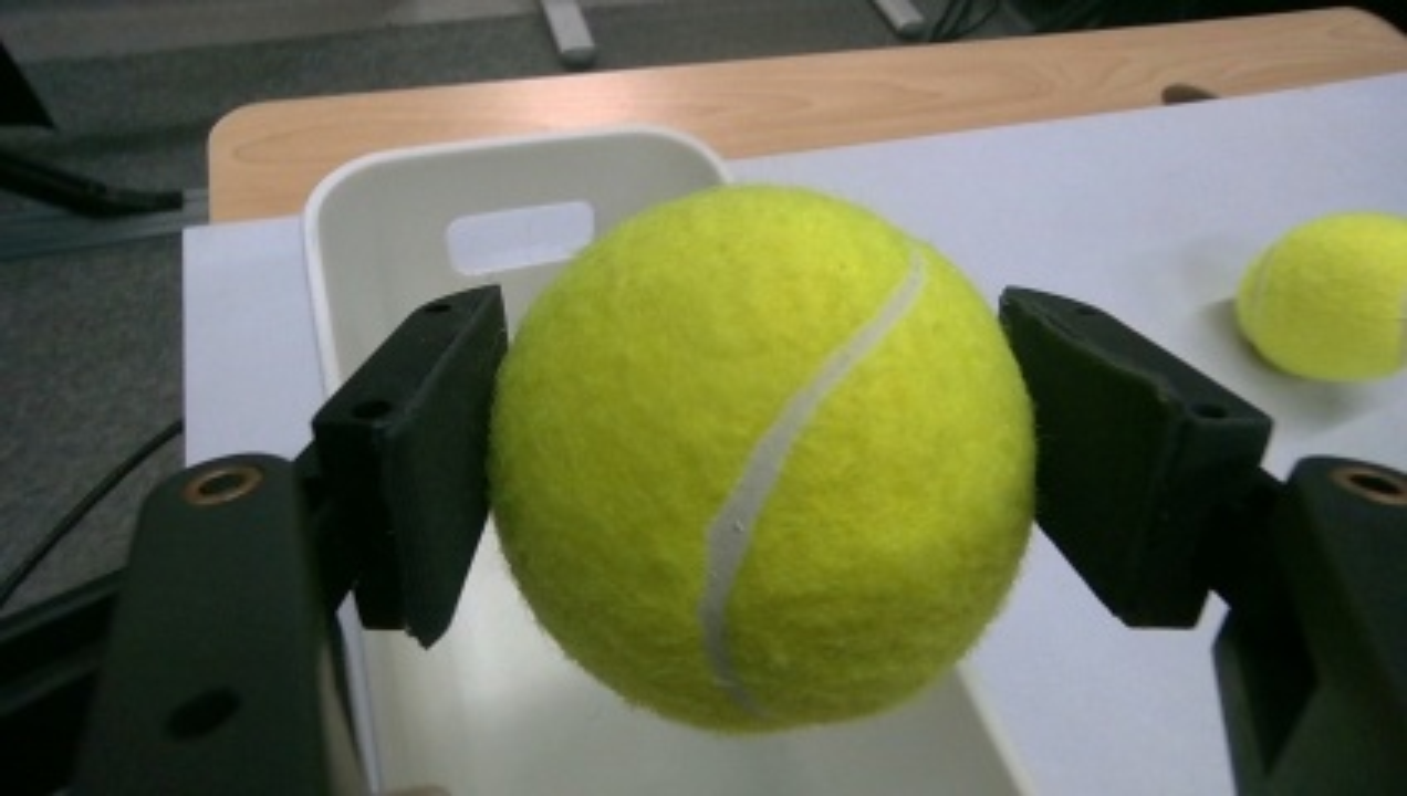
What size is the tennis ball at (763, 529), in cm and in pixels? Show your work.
Physical size ≈ 6.5 cm
Endpoints: (763, 187), (763, 728)
Size in the image = 728 - 187 = 541 px
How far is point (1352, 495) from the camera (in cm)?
6.9
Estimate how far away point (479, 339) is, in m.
0.10
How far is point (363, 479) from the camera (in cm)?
7.5
